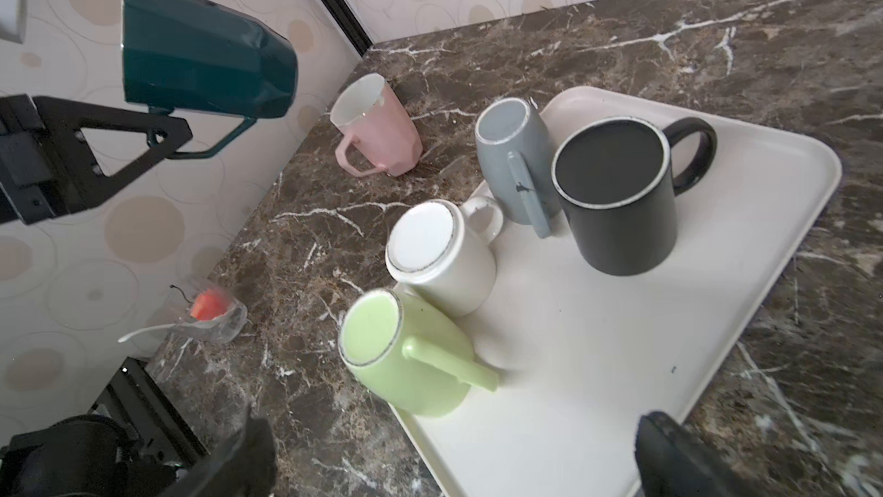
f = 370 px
Question: Listing the light green mug seen at (x=405, y=348) and the dark mug seen at (x=612, y=170) by position from left to right, someone accidentally reversed the order. Which ended up last, the light green mug seen at (x=405, y=348) or the dark mug seen at (x=612, y=170)?
Answer: The light green mug.

Question: Would choosing the light green mug seen at (x=405, y=348) be an error if the request was for whichever of the light green mug seen at (x=405, y=348) and the dark mug seen at (x=612, y=170) is further right in the image?
Answer: Yes.

Question: In an image editor, if I drag the teal mug seen at (x=205, y=59) horizontally until it overlaps the gripper, which direction, right or left, do I drag?
Answer: Right.

Question: In a top-to-bottom list of what's in the photo, would the light green mug seen at (x=405, y=348) be placed ahead of the teal mug seen at (x=205, y=59)?
Answer: No.

Question: If the image centre were the origin and the x-axis pointed left, would the teal mug seen at (x=205, y=59)'s x value be positive or negative?
Answer: Positive.

Question: Suppose a haze effect is added that grows stronger toward the bottom of the picture; which of the teal mug seen at (x=205, y=59) or the dark mug seen at (x=612, y=170) looks hazier?
Answer: The dark mug.

